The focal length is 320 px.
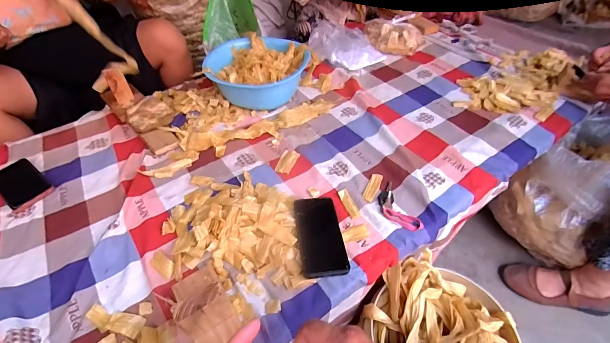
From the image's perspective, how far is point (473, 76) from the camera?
2.894 feet

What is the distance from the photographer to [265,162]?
71.6cm

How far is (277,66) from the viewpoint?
82.8 centimetres

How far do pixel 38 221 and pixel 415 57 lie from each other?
1035 millimetres

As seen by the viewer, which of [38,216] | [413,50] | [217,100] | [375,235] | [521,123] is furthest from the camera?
[413,50]

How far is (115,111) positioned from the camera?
0.80m

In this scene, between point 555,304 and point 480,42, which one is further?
point 480,42

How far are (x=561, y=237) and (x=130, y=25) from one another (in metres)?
1.39

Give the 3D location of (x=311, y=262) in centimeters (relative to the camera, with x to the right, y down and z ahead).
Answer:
(1.0, 15.0, 52.5)

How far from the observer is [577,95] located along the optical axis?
0.78m

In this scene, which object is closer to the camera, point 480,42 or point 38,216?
point 38,216

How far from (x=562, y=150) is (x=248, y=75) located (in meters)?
0.75

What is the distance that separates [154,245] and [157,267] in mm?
47

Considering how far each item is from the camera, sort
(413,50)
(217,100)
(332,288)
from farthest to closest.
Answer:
(413,50) > (217,100) > (332,288)

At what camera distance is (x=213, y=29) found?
1063 millimetres

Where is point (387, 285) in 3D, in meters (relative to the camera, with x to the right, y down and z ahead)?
(0.156, 0.216, 0.603)

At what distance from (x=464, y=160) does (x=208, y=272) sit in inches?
21.64

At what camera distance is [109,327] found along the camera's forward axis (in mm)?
480

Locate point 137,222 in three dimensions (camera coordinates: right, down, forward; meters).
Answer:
(-0.323, 0.098, 0.613)

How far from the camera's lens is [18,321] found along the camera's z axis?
18.92 inches

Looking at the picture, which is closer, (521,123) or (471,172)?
(471,172)

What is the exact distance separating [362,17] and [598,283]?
1.18 m

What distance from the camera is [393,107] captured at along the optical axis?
0.82 metres
